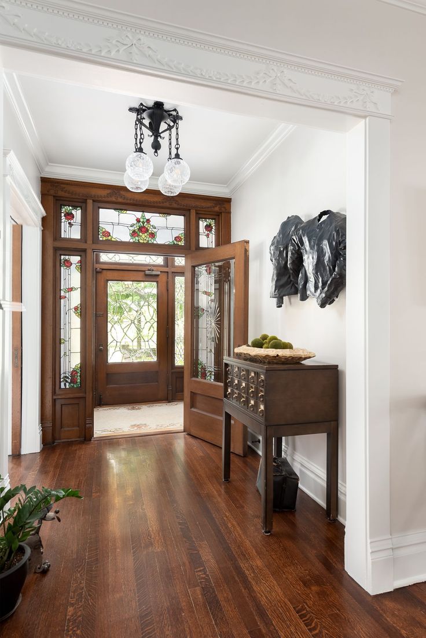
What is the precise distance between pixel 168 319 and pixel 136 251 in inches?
79.1

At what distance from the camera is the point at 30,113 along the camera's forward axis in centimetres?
293

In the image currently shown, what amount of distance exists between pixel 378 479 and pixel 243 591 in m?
0.83

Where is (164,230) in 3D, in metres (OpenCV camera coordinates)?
(-0.57, -1.03, 4.34)

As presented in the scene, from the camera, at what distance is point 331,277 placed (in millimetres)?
2279

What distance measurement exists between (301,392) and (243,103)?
5.34 feet

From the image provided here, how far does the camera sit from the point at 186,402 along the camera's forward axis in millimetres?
4188

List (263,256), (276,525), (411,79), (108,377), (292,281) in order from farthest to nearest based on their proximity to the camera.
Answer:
(108,377)
(263,256)
(292,281)
(276,525)
(411,79)

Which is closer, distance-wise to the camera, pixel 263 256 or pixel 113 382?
pixel 263 256

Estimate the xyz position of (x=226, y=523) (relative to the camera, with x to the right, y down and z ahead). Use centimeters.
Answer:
(9, 128, 234)

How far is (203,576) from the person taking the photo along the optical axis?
1853 mm

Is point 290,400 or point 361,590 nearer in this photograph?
point 361,590

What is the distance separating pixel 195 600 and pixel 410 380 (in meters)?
1.46

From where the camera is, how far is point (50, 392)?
12.9 feet

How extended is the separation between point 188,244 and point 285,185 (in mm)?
1535

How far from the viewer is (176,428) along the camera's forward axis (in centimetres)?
446

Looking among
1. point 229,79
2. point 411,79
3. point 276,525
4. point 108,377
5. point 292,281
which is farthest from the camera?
point 108,377

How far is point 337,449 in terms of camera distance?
2387mm

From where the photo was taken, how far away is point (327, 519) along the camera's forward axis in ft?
7.91

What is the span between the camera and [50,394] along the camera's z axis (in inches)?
155

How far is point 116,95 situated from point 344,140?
5.29 ft

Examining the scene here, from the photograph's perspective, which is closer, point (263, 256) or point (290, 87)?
point (290, 87)

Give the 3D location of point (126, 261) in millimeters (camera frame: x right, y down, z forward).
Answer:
(-1333, -887, 5746)
